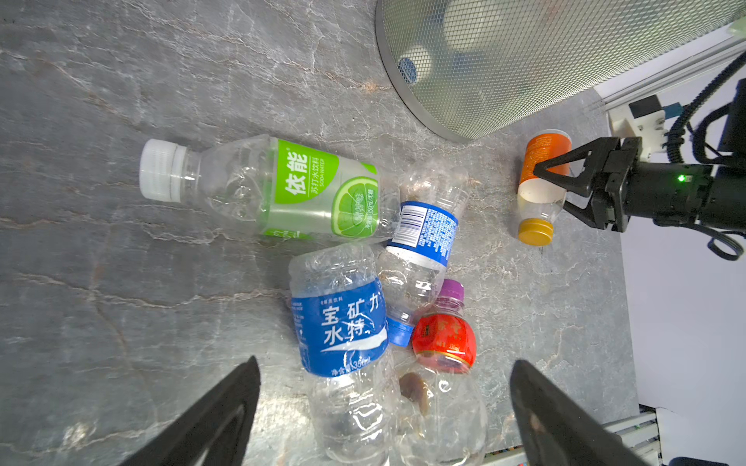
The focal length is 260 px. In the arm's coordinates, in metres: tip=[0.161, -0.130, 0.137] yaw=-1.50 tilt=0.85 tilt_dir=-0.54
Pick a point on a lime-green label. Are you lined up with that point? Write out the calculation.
Lime-green label: pixel (325, 186)
Going straight down, the gripper lands at: (299, 339)
Offset right in the image ≈ 0.008 m
Offset up in the image ≈ 0.092 m
Image right, in the arm's axes = (cos(yaw), sin(yaw)) = (cos(-1.50), sin(-1.50)) = (0.071, -0.997)
Image up, in the arm's axes = (-sin(yaw), cos(yaw)) = (0.997, 0.071)
Move = offset right × image right + offset up × image up = 0.008 × (0.071, -0.997) + 0.092 × (0.997, 0.071) = (0.092, -0.001) m
New position = tip + move = (0.161, -0.130) + (0.092, -0.001) = (0.253, -0.131) m
Distance to move = √(0.092² + (-0.001)²) = 0.092 m
Lined up (within 0.02 m)? 0.092 ≥ 0.02, so no
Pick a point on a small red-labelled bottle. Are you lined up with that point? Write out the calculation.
Small red-labelled bottle: pixel (441, 408)
Going straight down, the gripper lands at: (299, 339)
Offset right in the image ≈ 0.114 m
Offset up in the image ≈ -0.060 m
Image right, in the arm's axes = (cos(yaw), sin(yaw)) = (cos(-1.50), sin(-1.50)) = (0.071, -0.997)
Image up, in the arm's axes = (-sin(yaw), cos(yaw)) = (0.997, 0.071)
Move = offset right × image right + offset up × image up = 0.114 × (0.071, -0.997) + (-0.060) × (0.997, 0.071) = (-0.052, -0.118) m
New position = tip + move = (0.161, -0.130) + (-0.052, -0.118) = (0.109, -0.248) m
Distance to move = √((-0.052)² + (-0.118)²) = 0.129 m
Lined up (within 0.02 m)? 0.129 ≥ 0.02, so no
